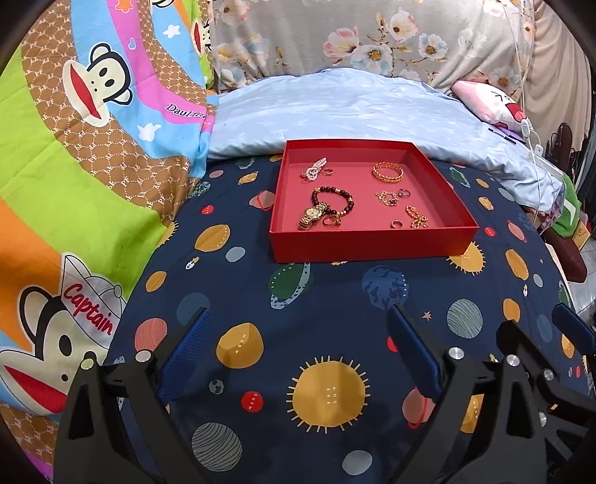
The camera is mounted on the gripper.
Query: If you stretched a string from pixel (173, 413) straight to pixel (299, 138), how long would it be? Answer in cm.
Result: About 46.6 cm.
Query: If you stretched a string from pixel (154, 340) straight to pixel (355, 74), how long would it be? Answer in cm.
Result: About 122.7 cm.
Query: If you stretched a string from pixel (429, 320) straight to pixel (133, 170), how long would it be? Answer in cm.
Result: About 47.6 cm.
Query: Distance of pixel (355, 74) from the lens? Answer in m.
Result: I'd say 0.877 m.
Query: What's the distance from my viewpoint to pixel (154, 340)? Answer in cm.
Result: It's 19.4 cm away.
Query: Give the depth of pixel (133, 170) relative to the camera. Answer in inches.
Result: About 12.0 in from the camera.
